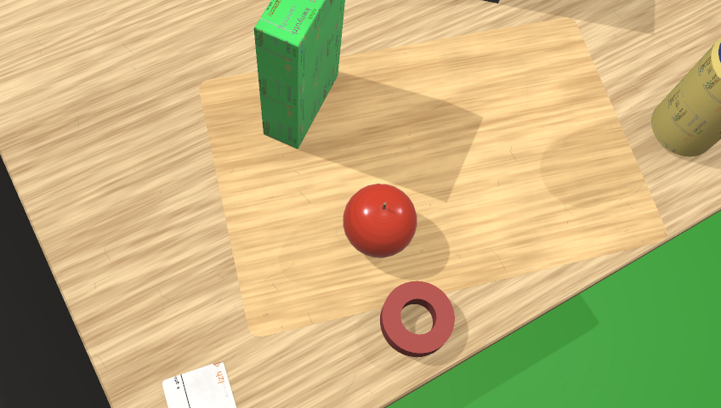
<question>From the camera's point of view, is the box @ 297,64 or the spot at pixel 264,119 farther away?
[A] the spot at pixel 264,119
[B] the box @ 297,64</question>
<answer>[A]</answer>
<question>I need to know which is nearer the camera, the spot at pixel 424,391 or the spot at pixel 250,8.
[A] the spot at pixel 250,8
[B] the spot at pixel 424,391</question>
<answer>[A]</answer>
<question>How far from the camera would you say the spot at pixel 505,161 is?
[A] 335 millimetres
[B] 727 millimetres</question>
<answer>[B]</answer>
<question>What's nearer the camera in this picture, the spot at pixel 493,399 or the spot at pixel 322,33?
[A] the spot at pixel 322,33
[B] the spot at pixel 493,399</question>
<answer>[A]</answer>
<question>distance from camera to the spot at pixel 382,322?
[A] 1122 millimetres
[B] 3460 millimetres
[C] 639 millimetres
[D] 1970 millimetres</question>
<answer>[C]</answer>
